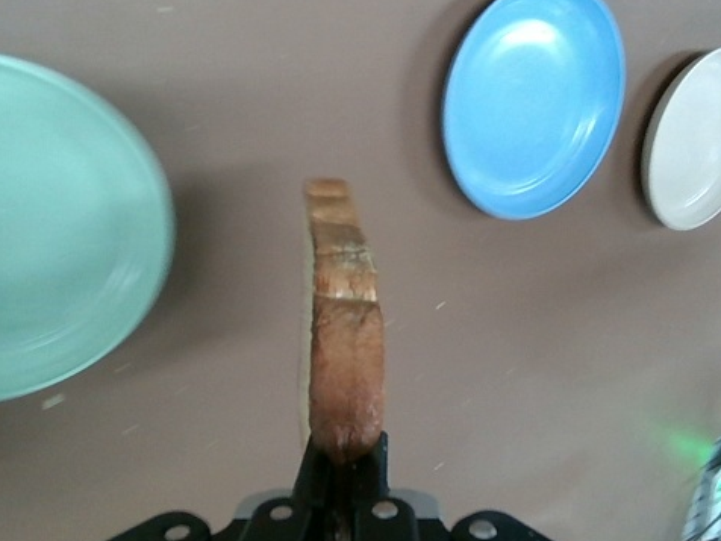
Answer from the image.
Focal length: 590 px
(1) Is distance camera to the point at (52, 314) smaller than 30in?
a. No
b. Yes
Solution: b
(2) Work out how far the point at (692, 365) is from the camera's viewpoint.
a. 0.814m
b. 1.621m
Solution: a
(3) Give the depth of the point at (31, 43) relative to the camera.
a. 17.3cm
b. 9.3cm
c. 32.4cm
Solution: c
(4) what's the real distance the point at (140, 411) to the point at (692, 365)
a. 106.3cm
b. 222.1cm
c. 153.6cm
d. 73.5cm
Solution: d
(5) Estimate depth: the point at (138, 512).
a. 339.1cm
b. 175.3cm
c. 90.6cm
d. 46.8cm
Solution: d
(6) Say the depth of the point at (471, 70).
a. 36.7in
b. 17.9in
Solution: b
